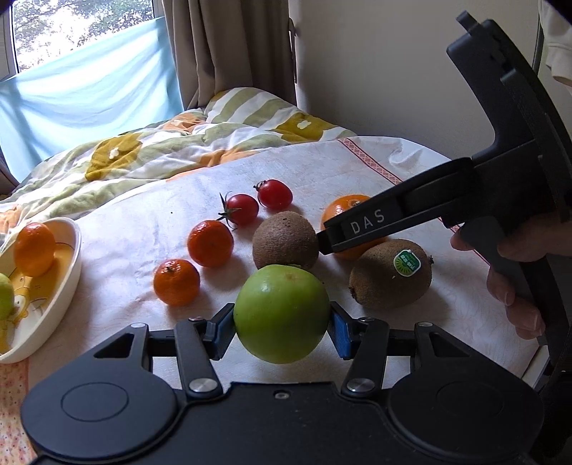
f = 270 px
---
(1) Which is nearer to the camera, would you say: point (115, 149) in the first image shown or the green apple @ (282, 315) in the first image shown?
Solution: the green apple @ (282, 315) in the first image shown
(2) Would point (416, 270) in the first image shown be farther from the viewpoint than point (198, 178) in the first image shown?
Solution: no
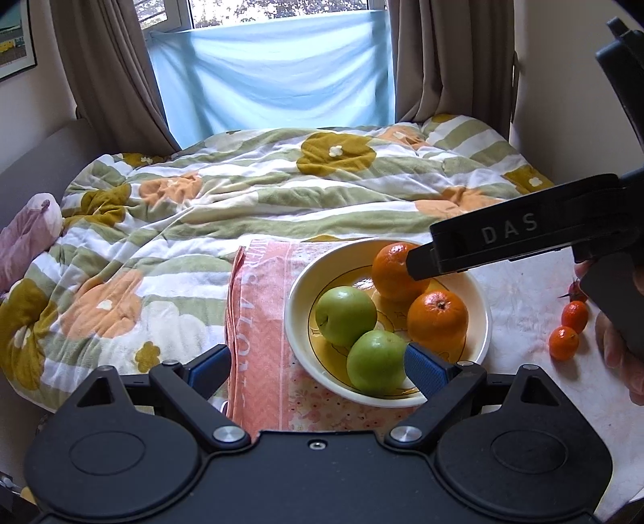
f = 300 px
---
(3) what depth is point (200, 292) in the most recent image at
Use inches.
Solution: approximately 24.9 inches
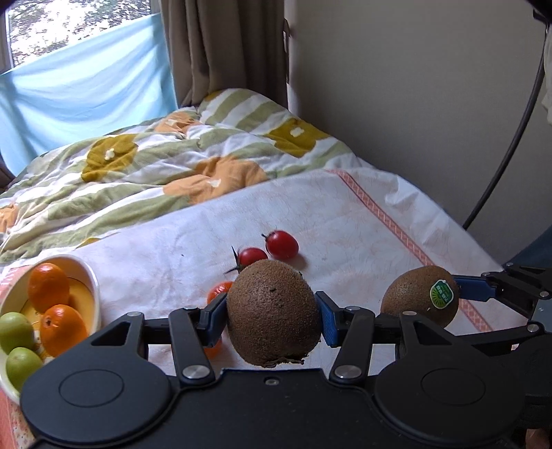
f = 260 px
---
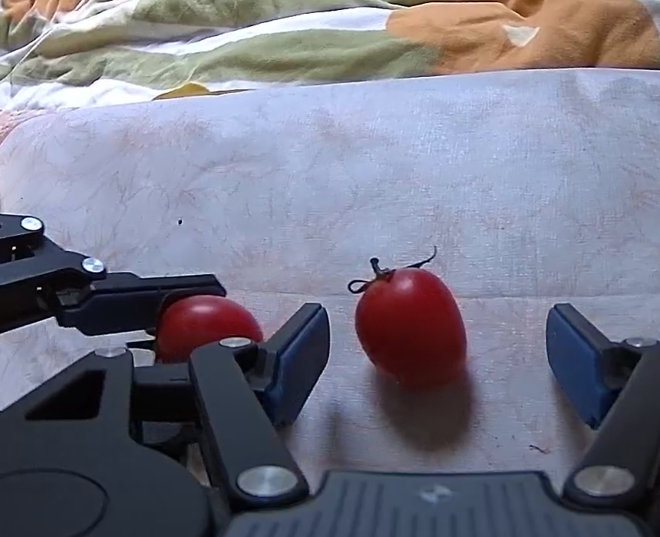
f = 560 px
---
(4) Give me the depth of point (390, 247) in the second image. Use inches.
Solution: approximately 11.8 inches
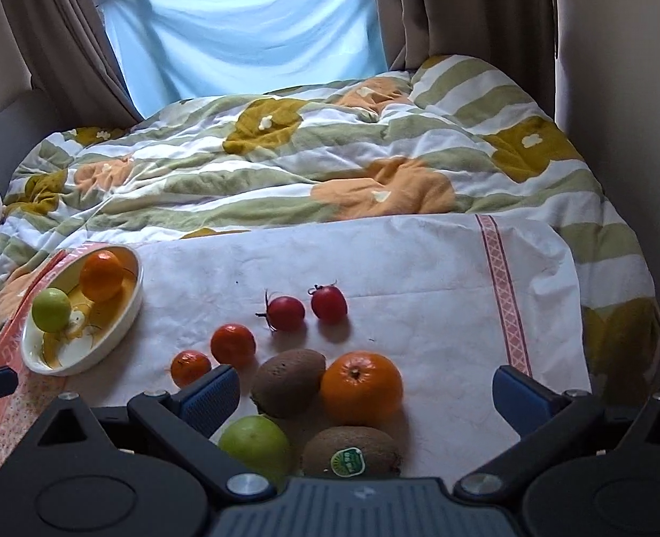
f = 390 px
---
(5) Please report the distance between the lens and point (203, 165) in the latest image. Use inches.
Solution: approximately 41.3 inches
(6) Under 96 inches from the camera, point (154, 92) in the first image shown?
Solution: yes
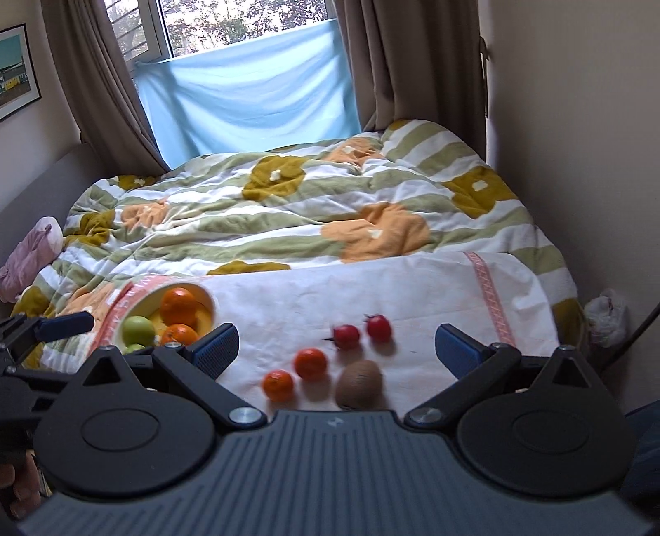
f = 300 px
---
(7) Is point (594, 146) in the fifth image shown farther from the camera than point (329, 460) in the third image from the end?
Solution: yes
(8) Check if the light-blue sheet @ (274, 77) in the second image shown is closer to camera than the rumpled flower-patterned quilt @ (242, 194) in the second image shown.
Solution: no
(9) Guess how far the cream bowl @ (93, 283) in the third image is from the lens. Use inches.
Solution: approximately 8.8 inches
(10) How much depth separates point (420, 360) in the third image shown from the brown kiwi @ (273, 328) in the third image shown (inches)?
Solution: approximately 2.1 inches
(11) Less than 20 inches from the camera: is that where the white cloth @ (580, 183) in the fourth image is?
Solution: yes
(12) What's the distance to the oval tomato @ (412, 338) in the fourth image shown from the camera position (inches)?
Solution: approximately 6.1 inches
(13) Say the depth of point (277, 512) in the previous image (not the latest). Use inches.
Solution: approximately 2.0 inches
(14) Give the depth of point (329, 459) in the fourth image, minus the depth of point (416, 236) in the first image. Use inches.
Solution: -3.1 inches
